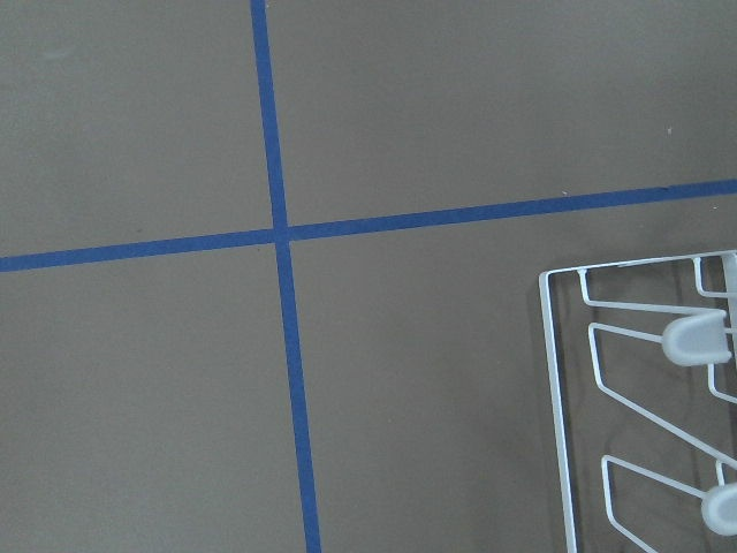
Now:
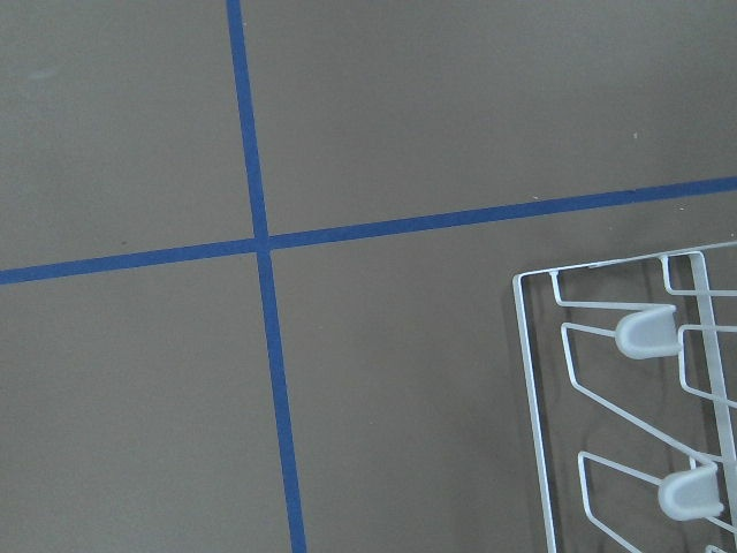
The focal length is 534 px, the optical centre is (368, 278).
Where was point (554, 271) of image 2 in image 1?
[583, 269]
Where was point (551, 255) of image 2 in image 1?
[579, 252]
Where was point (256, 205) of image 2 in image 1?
[275, 194]
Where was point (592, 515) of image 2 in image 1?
[615, 520]
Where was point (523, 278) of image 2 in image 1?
[550, 275]
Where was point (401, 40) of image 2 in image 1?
[429, 26]
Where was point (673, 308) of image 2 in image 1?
[723, 313]
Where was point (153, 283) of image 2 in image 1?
[169, 273]
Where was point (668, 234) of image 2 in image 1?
[701, 234]
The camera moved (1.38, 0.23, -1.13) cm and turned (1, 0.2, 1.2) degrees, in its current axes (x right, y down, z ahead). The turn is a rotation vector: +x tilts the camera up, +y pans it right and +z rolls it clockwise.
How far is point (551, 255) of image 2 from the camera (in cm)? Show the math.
Same point in image 1: (579, 252)
Lens distortion: small
Without the rotation = (579, 252) rotated by (-1, -0.2, -1.2) degrees = (576, 257)
Shift in x = 576 - 551 = 25 px
Pixels from centre = 576 - 368 = 208 px
Depth = (focal length × move right - pixels from centre × move ahead) / shift = (534 × 1.38 - 208 × (-1.13)) / 25 = (736.92 - (-235.04)) / 25 = 971.96 / 25 = 38.9 cm
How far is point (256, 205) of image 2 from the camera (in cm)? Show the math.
Same point in image 1: (275, 194)
Lens distortion: small
Without the rotation = (275, 194) rotated by (-1, -0.2, -1.2) degrees = (272, 205)
Shift in x = 272 - 256 = 16 px
Pixels from centre = 272 - 368 = -96 px
Depth = (focal length × move right - pixels from centre × move ahead) / shift = (534 × 1.38 - (-96) × (-1.13)) / 16 = (736.92 - 108.48) / 16 = 628.44 / 16 = 39.3 cm
